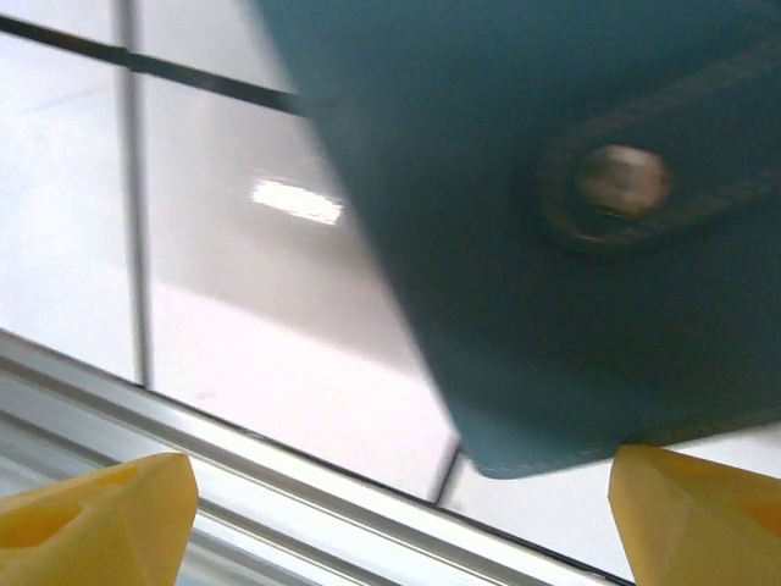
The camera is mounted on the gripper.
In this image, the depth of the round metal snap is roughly 8.6 cm.
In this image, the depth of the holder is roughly 9.4 cm.
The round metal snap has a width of 1.6 cm.
